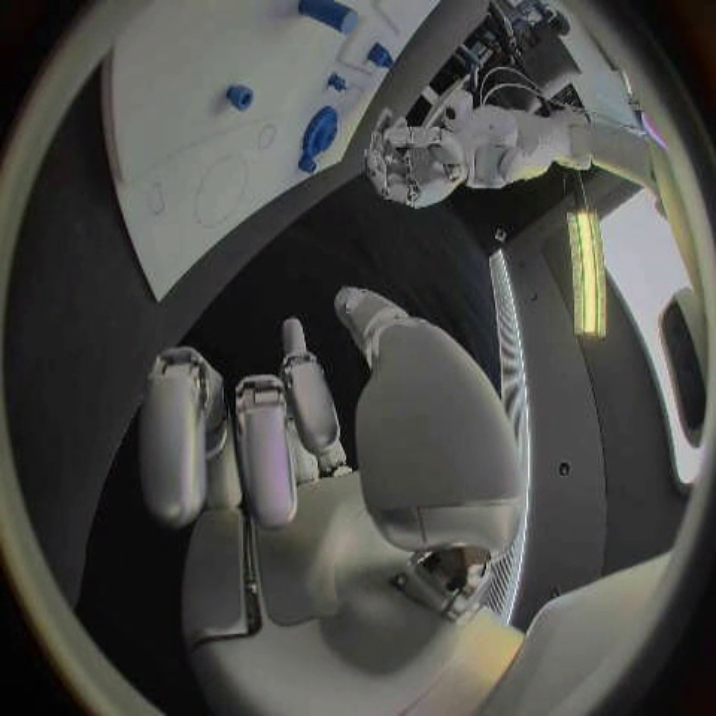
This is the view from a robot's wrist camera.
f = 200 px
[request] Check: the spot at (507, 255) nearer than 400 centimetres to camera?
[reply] yes
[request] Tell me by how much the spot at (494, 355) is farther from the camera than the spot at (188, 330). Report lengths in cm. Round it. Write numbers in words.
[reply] one hundred sixty-six centimetres
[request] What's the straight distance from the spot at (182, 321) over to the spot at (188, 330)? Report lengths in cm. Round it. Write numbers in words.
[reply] two centimetres
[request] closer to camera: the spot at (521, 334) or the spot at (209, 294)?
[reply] the spot at (209, 294)
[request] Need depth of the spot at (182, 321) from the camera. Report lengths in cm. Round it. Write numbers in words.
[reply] twenty-one centimetres
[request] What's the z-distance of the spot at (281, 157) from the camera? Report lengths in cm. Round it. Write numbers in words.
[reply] nineteen centimetres
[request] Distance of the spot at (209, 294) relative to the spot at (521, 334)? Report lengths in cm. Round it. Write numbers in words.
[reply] two hundred fifty-four centimetres
